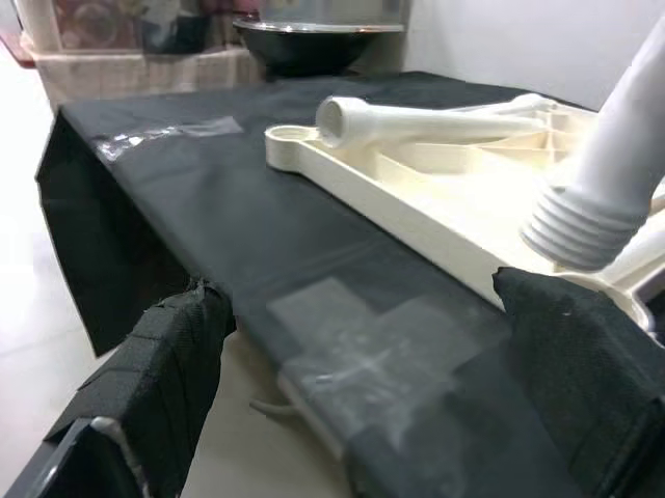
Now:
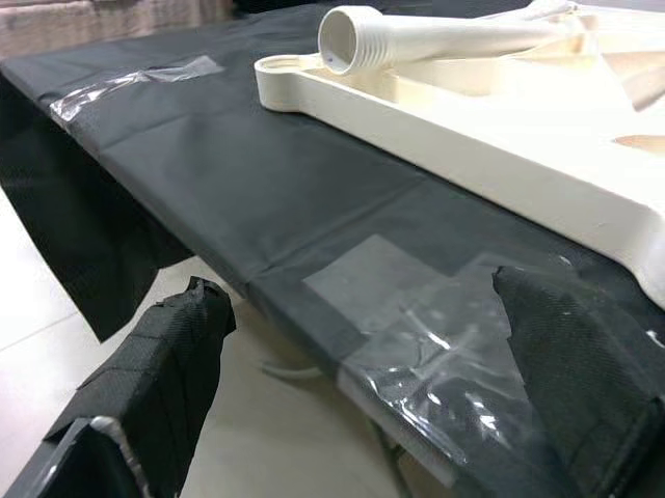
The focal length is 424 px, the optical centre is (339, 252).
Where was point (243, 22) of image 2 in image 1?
[271, 86]
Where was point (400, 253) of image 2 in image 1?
[348, 293]
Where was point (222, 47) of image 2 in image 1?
[246, 110]
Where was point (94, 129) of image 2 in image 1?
[130, 169]
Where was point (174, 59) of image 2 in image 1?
[204, 117]
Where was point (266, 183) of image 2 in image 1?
[257, 227]
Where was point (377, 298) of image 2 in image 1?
[322, 323]
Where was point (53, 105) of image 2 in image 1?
[101, 146]
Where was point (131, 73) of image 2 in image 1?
[168, 126]
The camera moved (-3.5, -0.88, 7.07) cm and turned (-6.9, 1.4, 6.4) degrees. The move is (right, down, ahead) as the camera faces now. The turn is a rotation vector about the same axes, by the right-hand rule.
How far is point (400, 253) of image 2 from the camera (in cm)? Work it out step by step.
Match in image 1: (348, 293)
Lens distortion: small
Corrected for the turn = (348, 293) rotated by (6.9, -1.4, -6.4) degrees = (339, 241)
Parallax in x = 339 - 400 = -61 px
Pixels from centre = 339 - 339 = 0 px
Depth = (focal length · move right - pixels from centre · move ahead) / parallax = (424 · (-3.5) - 0 · 7.07) / (-61) = (-1484 - 0) / (-61) = -1484 / (-61) = 24.3 cm
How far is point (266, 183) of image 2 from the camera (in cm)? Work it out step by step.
Match in image 1: (257, 227)
Lens distortion: small
Corrected for the turn = (257, 227) rotated by (6.9, -1.4, -6.4) degrees = (240, 185)
Parallax in x = 240 - 266 = -26 px
Pixels from centre = 240 - 339 = -99 px
Depth = (focal length · move right - pixels from centre · move ahead) / parallax = (424 · (-3.5) - (-99) · 7.07) / (-26) = (-1484 - (-699.93)) / (-26) = -784.07 / (-26) = 30.2 cm
